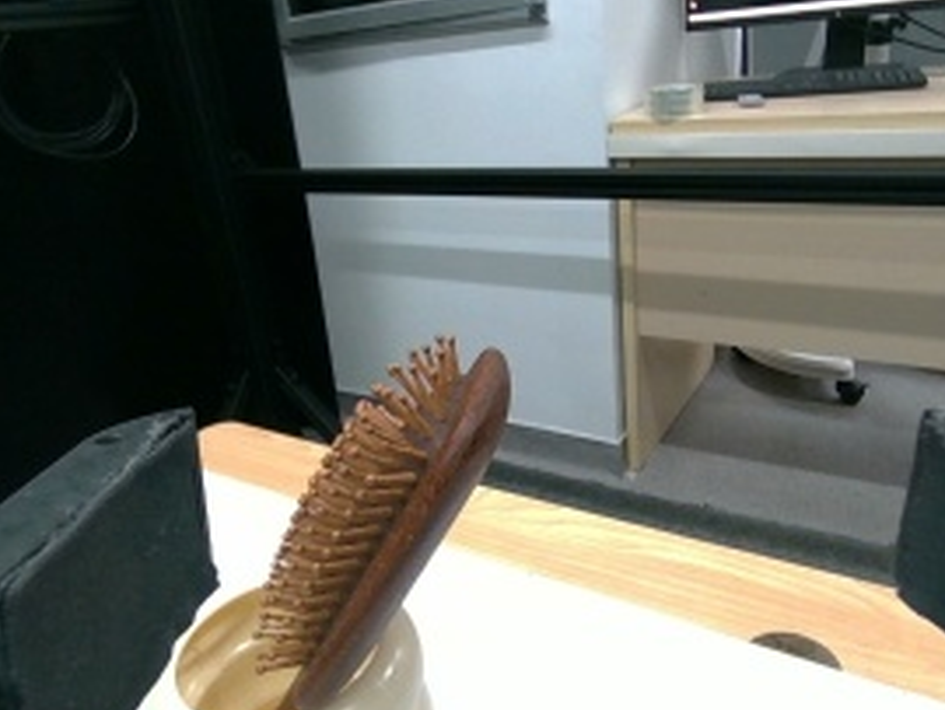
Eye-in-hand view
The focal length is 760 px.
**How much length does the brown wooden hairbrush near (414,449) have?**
Looks like 0.109 metres.

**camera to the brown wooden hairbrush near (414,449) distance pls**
The camera is 0.209 metres from the brown wooden hairbrush near (414,449).

